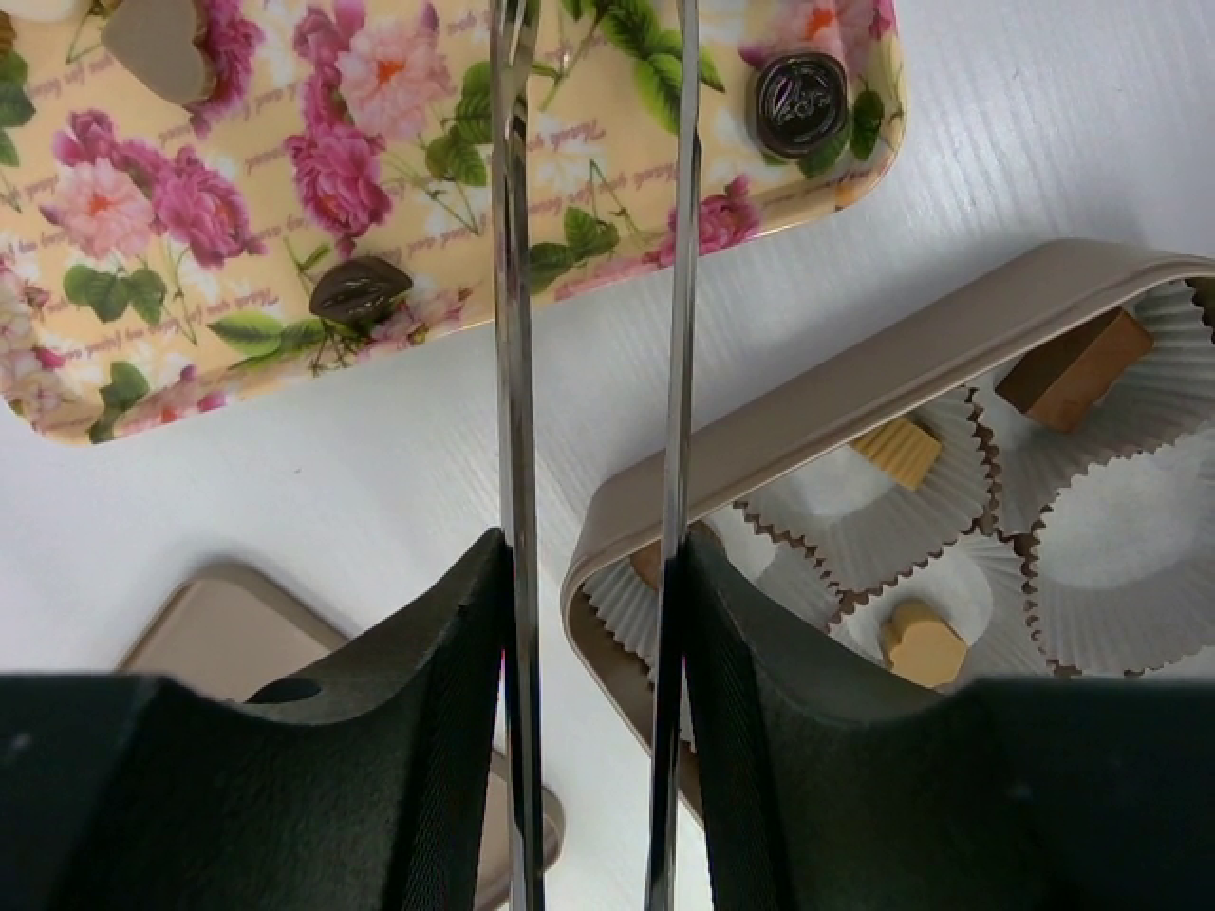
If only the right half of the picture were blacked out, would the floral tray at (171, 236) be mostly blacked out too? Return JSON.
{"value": "no"}
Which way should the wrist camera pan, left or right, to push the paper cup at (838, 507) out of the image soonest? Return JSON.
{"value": "left"}
